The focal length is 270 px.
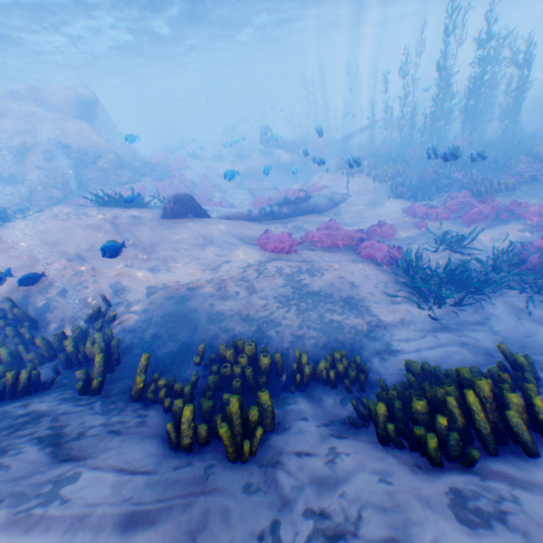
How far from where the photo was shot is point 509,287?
7242 millimetres

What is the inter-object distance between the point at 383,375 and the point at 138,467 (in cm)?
436

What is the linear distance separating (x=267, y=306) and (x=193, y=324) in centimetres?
189

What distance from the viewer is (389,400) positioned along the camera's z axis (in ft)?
12.2

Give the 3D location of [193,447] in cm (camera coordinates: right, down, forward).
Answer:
(-94, 212, 327)

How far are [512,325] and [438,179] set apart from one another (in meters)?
10.3

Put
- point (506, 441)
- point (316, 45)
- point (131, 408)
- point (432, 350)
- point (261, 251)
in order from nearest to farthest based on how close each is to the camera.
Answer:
point (506, 441) < point (131, 408) < point (432, 350) < point (261, 251) < point (316, 45)

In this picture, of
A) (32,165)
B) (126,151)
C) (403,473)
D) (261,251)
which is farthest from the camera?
(126,151)

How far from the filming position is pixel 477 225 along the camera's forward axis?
10109 millimetres

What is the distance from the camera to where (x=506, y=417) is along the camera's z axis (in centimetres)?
281

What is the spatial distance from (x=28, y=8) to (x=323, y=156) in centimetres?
2315

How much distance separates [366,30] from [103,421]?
189ft

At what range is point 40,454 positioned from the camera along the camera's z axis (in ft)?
9.01

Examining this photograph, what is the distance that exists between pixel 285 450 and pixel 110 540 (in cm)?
184

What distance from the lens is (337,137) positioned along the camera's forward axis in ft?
105

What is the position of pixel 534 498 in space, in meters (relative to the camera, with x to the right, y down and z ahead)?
(2.13, 1.84, 2.20)

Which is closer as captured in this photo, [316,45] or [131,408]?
[131,408]

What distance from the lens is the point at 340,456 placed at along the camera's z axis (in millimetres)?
2996

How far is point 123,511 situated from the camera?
92.4 inches

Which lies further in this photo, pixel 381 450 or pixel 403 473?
pixel 381 450

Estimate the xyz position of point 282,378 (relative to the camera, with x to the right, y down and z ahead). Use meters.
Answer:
(0.22, 2.08, 5.26)

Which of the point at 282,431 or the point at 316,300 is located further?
the point at 316,300

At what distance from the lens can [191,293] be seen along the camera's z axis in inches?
291
